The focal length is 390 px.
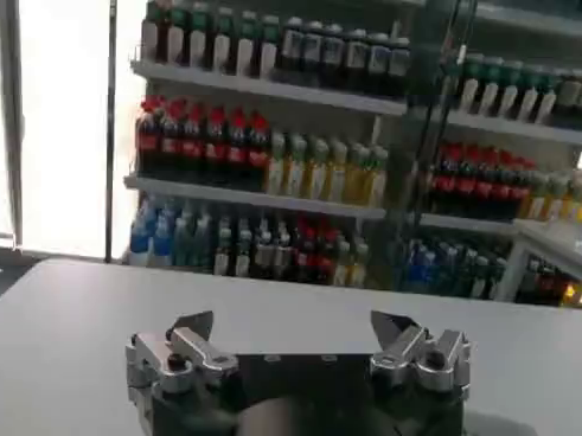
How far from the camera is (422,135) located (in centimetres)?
121.9

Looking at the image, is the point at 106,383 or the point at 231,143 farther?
the point at 231,143

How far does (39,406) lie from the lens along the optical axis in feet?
1.027

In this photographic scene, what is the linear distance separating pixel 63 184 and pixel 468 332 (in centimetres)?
191.6

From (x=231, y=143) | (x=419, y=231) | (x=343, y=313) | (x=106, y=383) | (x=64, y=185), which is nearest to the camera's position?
(x=106, y=383)

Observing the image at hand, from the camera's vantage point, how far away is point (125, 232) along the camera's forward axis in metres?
1.937

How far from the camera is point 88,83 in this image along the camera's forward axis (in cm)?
173.0

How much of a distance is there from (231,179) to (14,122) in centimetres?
116.1

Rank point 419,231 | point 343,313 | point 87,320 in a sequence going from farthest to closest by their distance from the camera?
point 419,231, point 343,313, point 87,320

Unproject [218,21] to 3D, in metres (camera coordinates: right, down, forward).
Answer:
(-0.224, -0.603, 1.195)

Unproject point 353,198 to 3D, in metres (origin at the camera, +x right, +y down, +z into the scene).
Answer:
(0.218, -0.068, 1.388)

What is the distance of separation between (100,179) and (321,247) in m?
1.187

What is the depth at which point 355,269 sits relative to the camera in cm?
144.6

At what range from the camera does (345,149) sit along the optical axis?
133.1 cm

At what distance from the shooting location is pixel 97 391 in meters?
0.340

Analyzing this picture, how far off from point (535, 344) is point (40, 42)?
2043 millimetres

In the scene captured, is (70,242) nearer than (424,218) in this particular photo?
No

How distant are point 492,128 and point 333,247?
0.685 meters

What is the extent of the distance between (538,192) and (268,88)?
105.3 centimetres

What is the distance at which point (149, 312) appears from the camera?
1.536 feet

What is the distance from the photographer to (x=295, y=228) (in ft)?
4.805

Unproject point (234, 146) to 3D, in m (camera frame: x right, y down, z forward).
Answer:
(-0.187, -0.233, 1.270)

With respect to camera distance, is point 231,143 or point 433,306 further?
point 231,143
